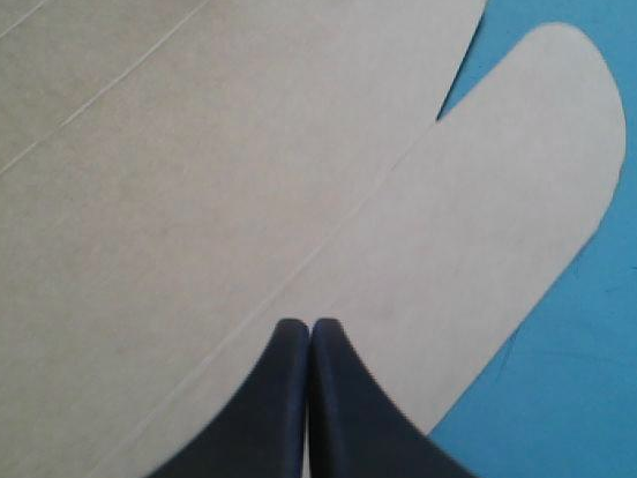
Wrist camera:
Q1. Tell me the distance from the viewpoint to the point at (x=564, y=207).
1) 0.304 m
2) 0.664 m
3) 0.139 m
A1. 1

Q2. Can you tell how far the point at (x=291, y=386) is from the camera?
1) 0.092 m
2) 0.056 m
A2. 1

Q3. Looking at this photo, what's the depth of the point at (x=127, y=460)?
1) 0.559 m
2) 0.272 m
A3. 2

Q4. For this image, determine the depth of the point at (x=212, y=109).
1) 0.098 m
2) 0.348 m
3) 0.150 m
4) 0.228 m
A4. 2

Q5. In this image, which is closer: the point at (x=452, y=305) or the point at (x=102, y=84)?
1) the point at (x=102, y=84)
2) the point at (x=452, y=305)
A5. 2

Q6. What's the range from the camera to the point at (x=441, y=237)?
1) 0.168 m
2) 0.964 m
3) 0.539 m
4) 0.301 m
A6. 4

